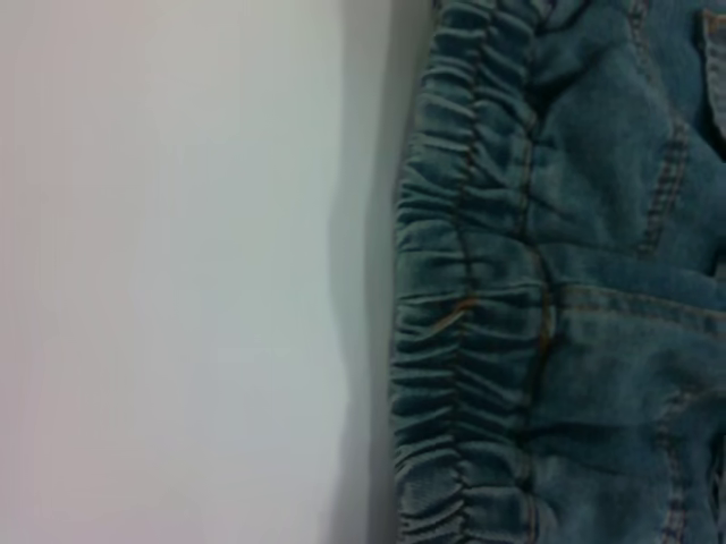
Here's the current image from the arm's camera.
Which object lies further away from the lens, the point at <55, 460> or the point at <310, 215>?
the point at <310, 215>

Please report how much more distance separates the camera from the point at <579, 345> than from the point at <85, 152>. Use meters.
about 0.036 meters

Find the distance between the point at <484, 103> and the camera. Use meters.
about 0.207 meters

Tell me the distance from the viewpoint to the point at <433, 465>. Use meters.
about 0.189 meters

Tell me the distance from the viewpoint to the point at <617, 186>. Use meters.
about 0.224 meters

How far apart, point to point, are the point at <55, 460> and the point at <484, 103>, in meters?
about 0.150 meters

What distance separates the point at <433, 465> from the point at <310, 215>, in meters?
about 0.076 meters

